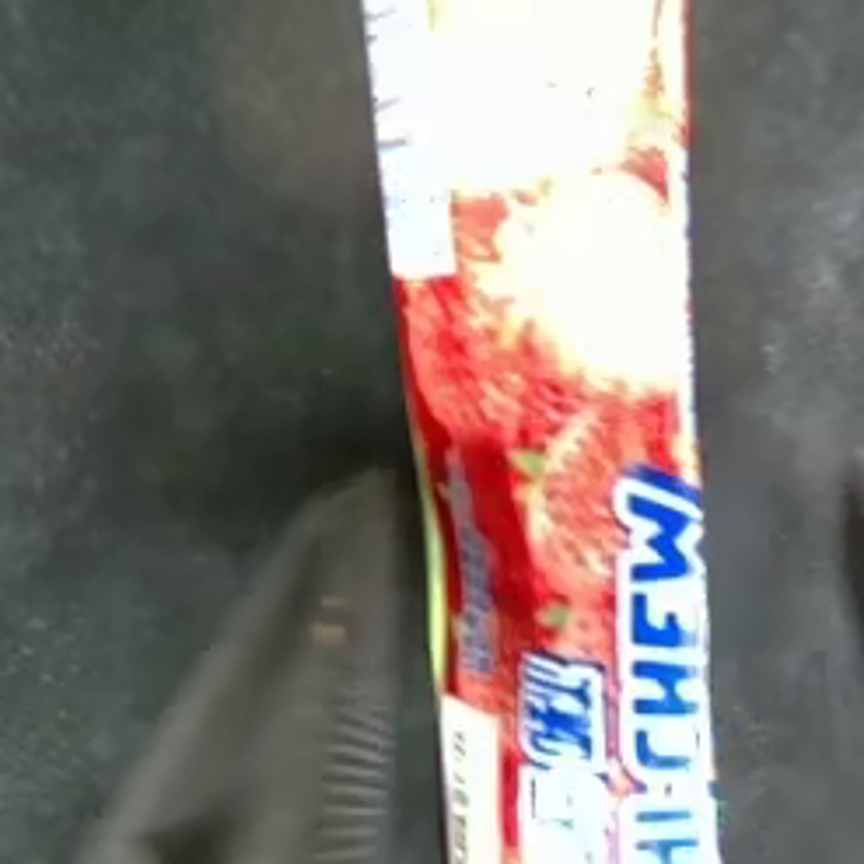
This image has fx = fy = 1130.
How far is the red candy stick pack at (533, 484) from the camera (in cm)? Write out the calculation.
Actual size ≈ 2.6 cm
Opposite edges: (423, 489), (699, 477)
Apparent size = sqrt((699 - 423)^2 + (489 - 477)^2) = 276 px
Depth = focal length * actual size / apparent size = 1130 * 2.6 / 276 = 10.6 cm
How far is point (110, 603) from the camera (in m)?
0.103
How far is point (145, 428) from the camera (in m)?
0.102
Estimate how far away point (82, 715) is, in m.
0.103
